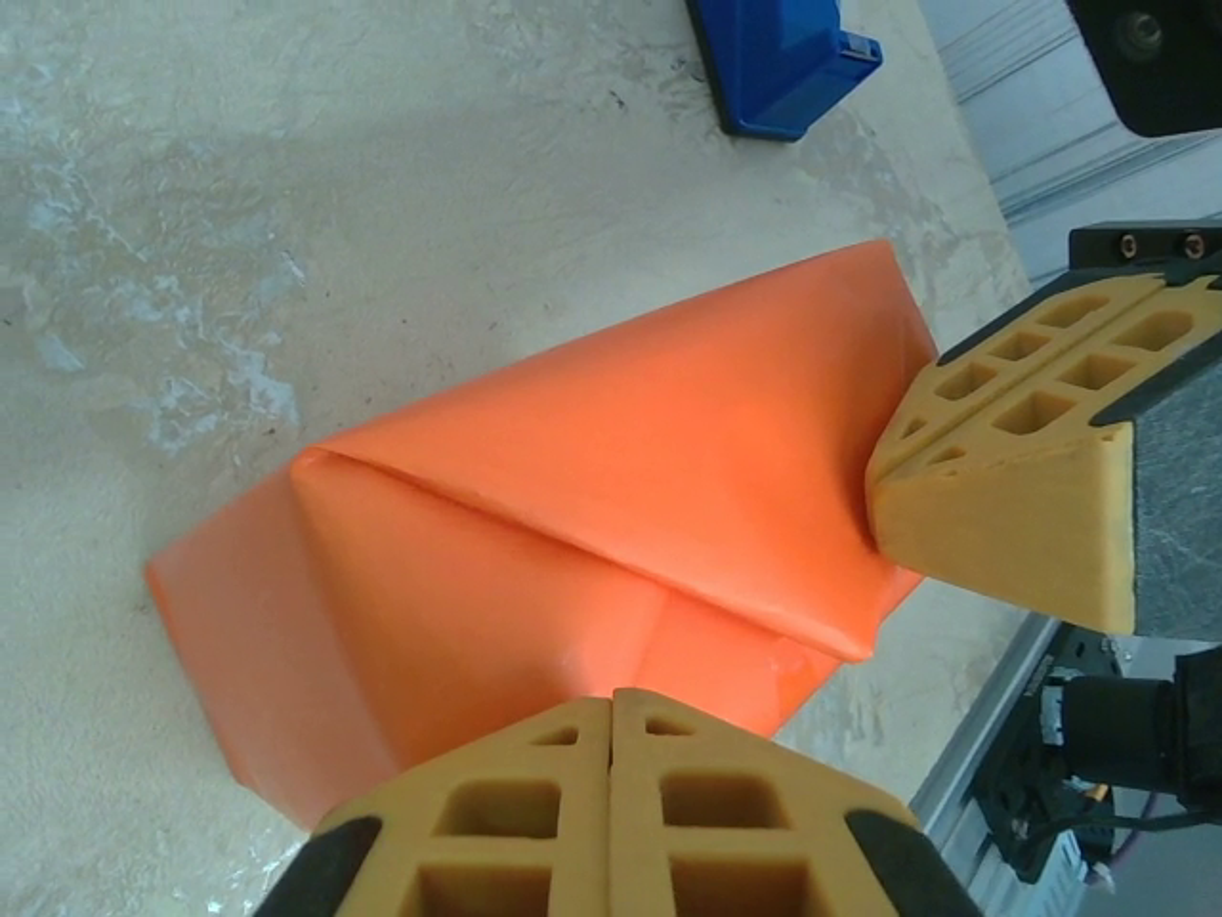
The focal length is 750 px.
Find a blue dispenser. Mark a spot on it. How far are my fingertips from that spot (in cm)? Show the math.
Where the fingertips would meet: at (609, 725), depth ≈ 9.4 cm
Blue dispenser: at (783, 58), depth ≈ 35.7 cm
Forward = object depth - fingertip depth = 35.7 - 9.4 = 26.3 cm
Right of the fingertips ≈ 8.6 cm
Down from the fingertips ≈ -22.5 cm
Total distance = √(forward² + right² + down²) = √(26.3² + 8.6² + (-22.5)²) = 35.7 cm
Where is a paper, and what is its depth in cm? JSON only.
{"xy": [571, 516], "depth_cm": 9.3}
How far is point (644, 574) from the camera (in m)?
0.098
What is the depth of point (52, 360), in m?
0.197
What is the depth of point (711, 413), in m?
0.114
